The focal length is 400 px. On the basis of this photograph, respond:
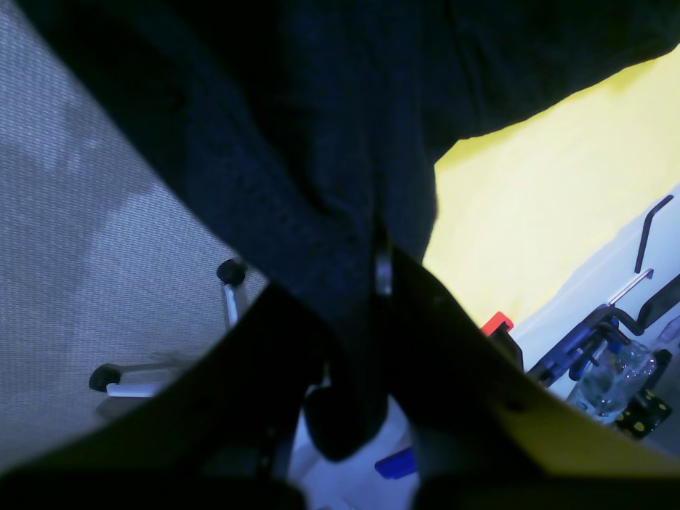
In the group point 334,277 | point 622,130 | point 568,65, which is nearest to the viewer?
point 334,277

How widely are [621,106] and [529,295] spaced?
15.8 centimetres

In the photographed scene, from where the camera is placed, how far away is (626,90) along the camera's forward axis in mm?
225

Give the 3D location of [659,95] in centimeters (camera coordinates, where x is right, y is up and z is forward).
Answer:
(20.3, 10.1, 24.5)

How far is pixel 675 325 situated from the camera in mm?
697

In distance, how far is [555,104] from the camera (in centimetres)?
20.2

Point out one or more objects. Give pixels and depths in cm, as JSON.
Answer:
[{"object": "bottle", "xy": [613, 380], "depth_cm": 49.4}]

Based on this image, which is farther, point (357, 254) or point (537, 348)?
point (537, 348)

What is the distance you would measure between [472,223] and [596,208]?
13.6cm

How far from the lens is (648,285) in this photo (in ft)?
1.637

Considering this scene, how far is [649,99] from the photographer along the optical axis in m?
0.241

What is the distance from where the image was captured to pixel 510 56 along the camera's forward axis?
0.160 m

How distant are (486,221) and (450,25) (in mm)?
118

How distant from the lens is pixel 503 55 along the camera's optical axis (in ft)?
0.521

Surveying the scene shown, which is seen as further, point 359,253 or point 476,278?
point 476,278

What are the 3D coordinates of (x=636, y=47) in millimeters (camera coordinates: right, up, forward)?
(156, 109, 204)

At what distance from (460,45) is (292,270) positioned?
116mm

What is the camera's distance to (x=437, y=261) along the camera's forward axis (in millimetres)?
235
